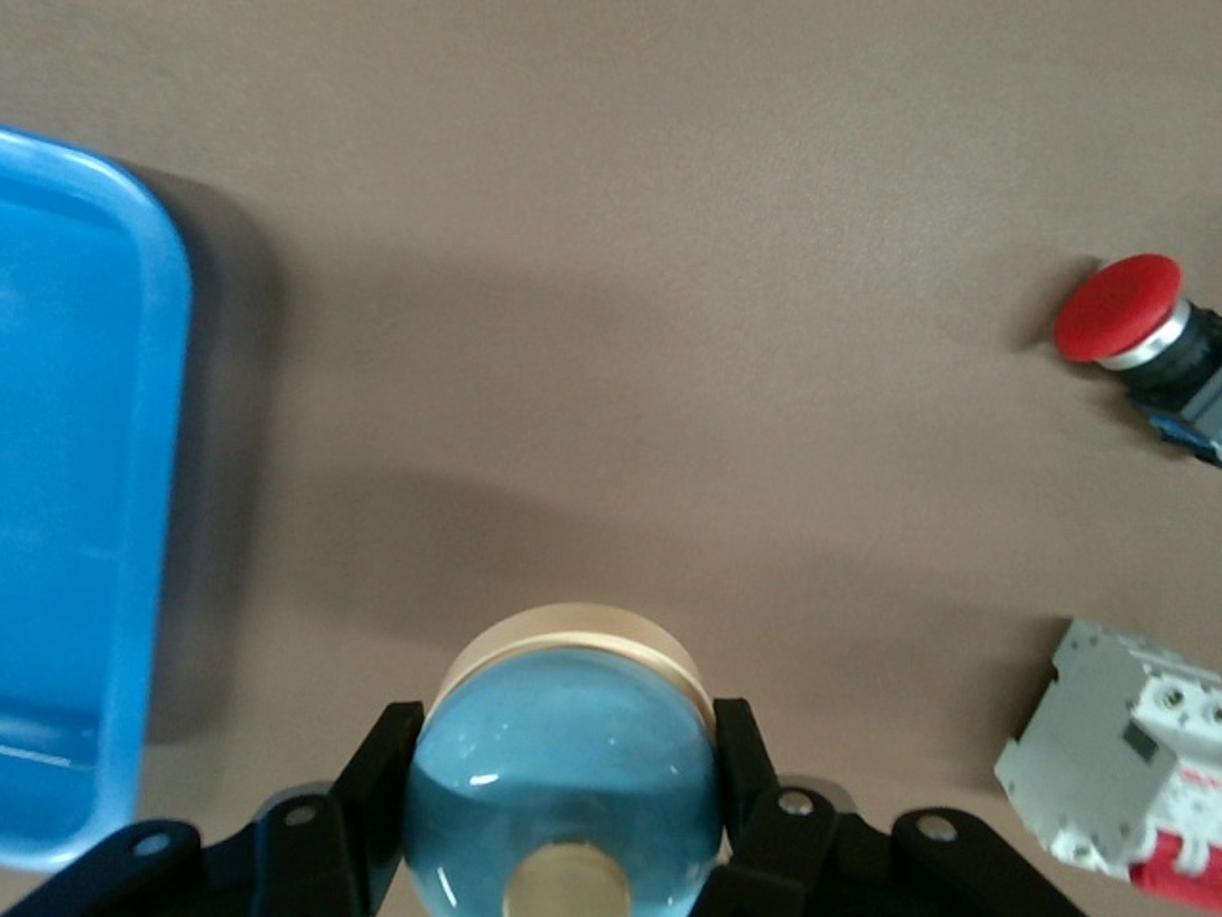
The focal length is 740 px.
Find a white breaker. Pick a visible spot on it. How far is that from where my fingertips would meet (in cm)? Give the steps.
Where the fingertips would meet: at (566, 730), depth: about 16.4 cm
White breaker: at (1127, 772), depth: about 23.6 cm
Forward = object depth - fingertip depth = 23.6 - 16.4 = 7.2 cm
Right of the fingertips: about 17.6 cm
Down from the fingertips: about 4.0 cm
Total distance = sqrt(forward^2 + right^2 + down^2) = sqrt(7.2^2 + 17.6^2 + 4.0^2) = 19.4 cm
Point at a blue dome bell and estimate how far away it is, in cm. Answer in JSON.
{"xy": [564, 765], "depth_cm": 11.8}
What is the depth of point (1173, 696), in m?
0.240
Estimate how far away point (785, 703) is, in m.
0.288
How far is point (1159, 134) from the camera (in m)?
0.234
